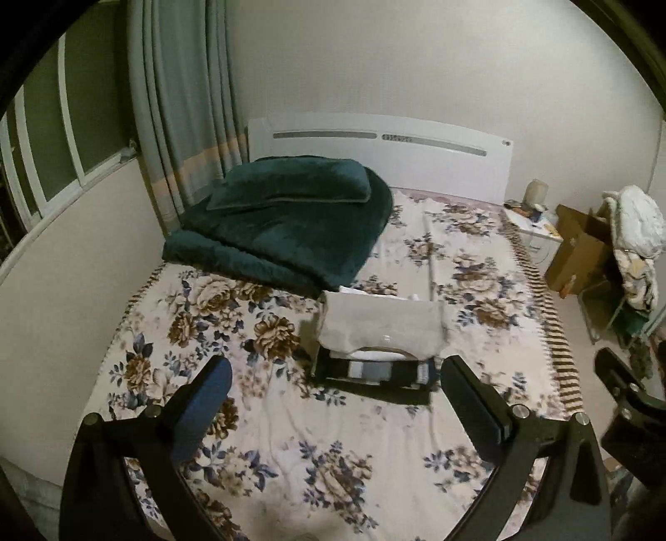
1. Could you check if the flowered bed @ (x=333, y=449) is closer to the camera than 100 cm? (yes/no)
Yes
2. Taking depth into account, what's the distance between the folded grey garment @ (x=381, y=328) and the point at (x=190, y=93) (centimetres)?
140.7 cm
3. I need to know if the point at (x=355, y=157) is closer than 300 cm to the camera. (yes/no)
Yes
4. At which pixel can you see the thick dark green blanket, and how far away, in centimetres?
(x=287, y=224), 84.0 cm
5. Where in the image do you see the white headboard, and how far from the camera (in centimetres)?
(x=387, y=154), 137.1 cm
